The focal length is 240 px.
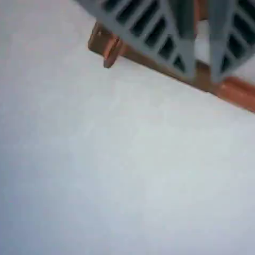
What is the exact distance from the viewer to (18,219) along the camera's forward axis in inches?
6.53

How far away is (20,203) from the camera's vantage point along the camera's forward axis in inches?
6.71

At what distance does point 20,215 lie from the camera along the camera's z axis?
0.547 ft

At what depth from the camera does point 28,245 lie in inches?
6.24

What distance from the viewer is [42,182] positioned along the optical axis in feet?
0.586

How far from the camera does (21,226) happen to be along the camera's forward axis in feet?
0.537

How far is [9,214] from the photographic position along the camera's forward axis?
16.7 cm

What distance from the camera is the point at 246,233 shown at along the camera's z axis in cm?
16.8
